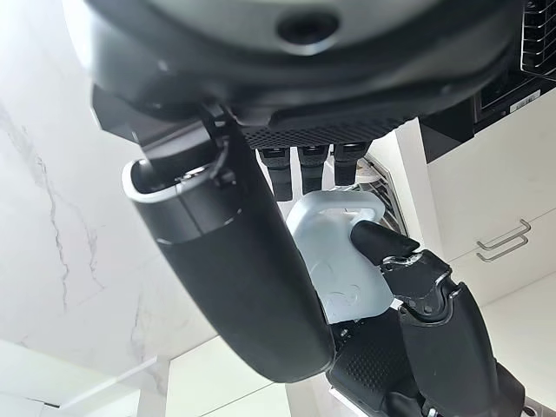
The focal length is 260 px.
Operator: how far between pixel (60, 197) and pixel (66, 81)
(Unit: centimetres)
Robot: 30.2 cm or so.
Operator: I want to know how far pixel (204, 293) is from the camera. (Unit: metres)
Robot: I'd estimate 0.072 m.
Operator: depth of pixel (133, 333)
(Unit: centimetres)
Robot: I'd say 100.7 cm.
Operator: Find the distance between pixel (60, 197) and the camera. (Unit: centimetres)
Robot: Depth: 70.0 cm.
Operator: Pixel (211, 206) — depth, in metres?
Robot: Roughly 0.061 m from the viewpoint.
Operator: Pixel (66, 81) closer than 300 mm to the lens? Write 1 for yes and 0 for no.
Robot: 0
